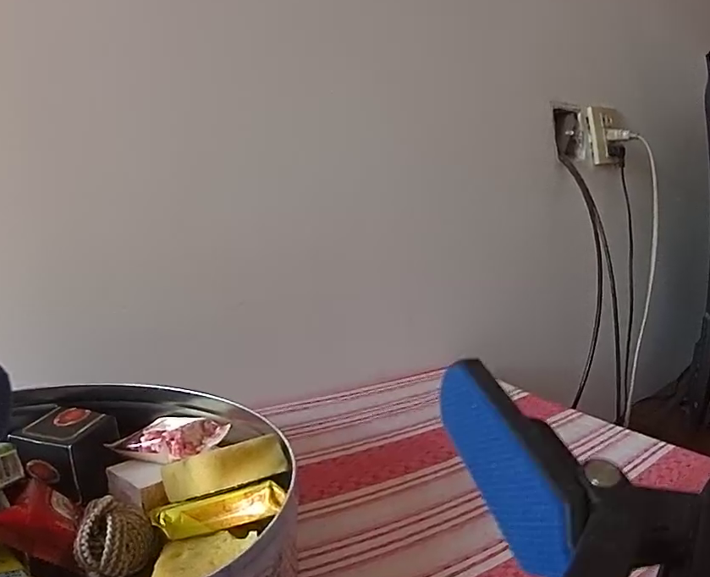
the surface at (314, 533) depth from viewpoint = 293 millimeters.
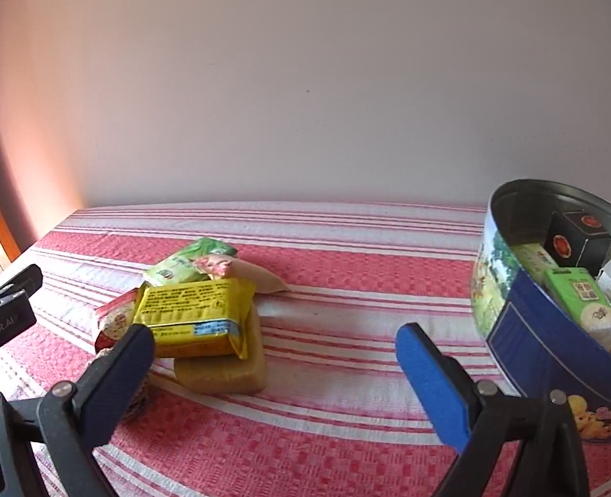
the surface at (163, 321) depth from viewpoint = 155 millimeters.
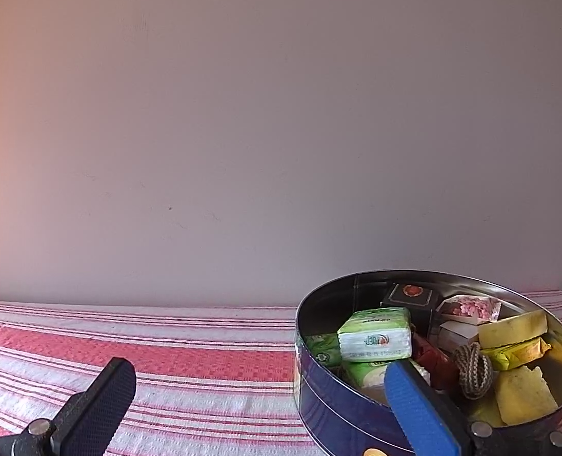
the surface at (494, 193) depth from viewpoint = 403 millimeters.
